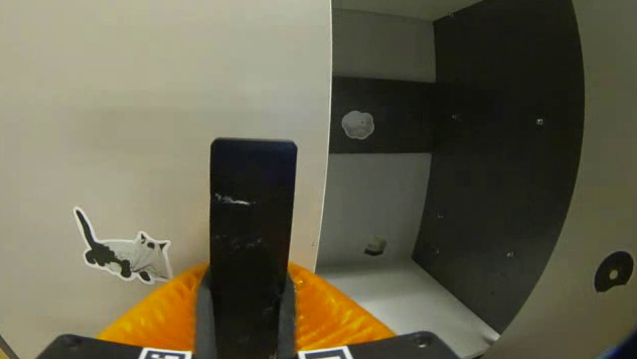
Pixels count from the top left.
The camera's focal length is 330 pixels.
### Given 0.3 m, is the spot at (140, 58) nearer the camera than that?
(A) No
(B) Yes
(B) Yes

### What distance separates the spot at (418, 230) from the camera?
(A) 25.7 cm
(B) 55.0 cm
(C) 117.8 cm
(B) 55.0 cm

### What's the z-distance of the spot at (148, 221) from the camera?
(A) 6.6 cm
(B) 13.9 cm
(B) 13.9 cm

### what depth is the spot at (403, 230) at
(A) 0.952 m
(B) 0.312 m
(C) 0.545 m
(C) 0.545 m

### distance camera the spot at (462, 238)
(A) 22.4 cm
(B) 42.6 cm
(B) 42.6 cm

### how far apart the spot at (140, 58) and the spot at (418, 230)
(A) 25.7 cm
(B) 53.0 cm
(B) 53.0 cm

